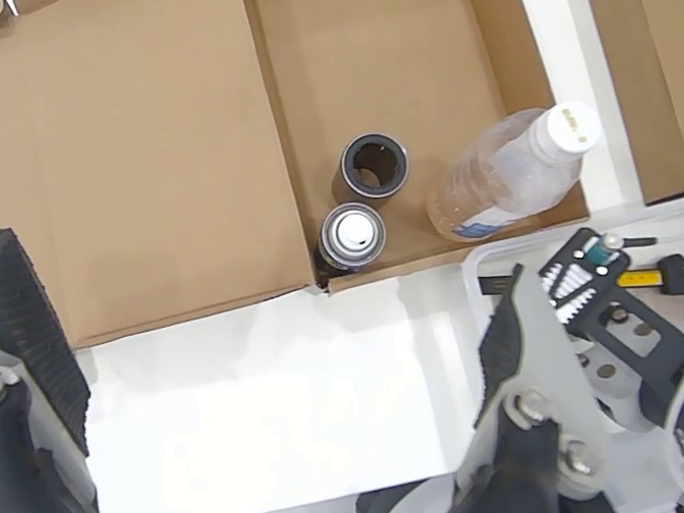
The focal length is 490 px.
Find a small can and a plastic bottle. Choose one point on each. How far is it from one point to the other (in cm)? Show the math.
Small can: at (349, 240), depth ≈ 32.7 cm
Plastic bottle: at (526, 162), depth ≈ 27.8 cm
Difference across the image ≈ 10.6 cm
Depth difference = 32.7 - 27.8 = 4.9 cm
Distance = √(difference across the image² + depth difference²) = √(10.6² + 4.9²) = 11.7 cm
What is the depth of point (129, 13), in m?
0.41
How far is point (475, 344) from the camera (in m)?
0.42
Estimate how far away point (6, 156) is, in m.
0.42
